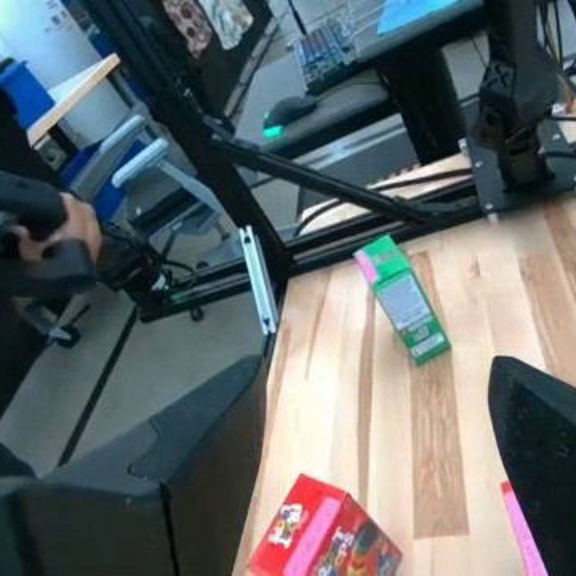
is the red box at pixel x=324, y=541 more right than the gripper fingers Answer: no
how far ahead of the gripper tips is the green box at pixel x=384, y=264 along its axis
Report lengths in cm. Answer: Around 39.2 cm to go.
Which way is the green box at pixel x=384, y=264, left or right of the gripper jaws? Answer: Pretty sure it's right.
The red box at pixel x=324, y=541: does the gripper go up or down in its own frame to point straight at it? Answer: For pointing at the red box at pixel x=324, y=541, the required vertical shift in the tool frame is down.
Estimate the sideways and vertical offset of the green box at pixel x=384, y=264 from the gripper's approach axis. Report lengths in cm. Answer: Move 4.1 cm to the right and 9.8 cm down.
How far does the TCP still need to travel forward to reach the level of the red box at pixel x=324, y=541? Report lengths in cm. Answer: Looks like 16.4 cm.
